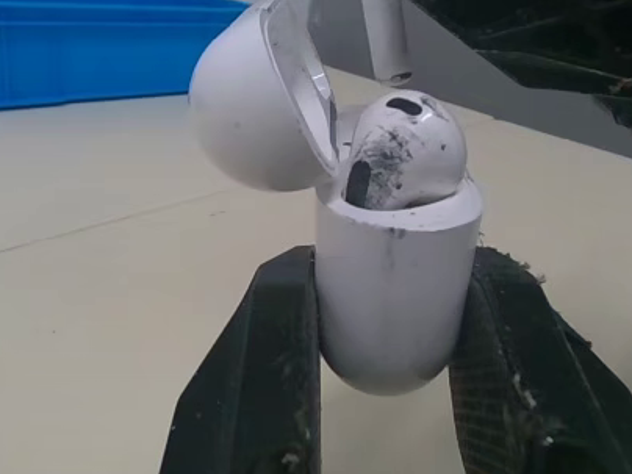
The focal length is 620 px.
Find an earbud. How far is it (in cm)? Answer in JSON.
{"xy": [409, 144], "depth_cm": 7.1}
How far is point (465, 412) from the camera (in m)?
0.07
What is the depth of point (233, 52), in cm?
6.9
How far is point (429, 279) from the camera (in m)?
0.07
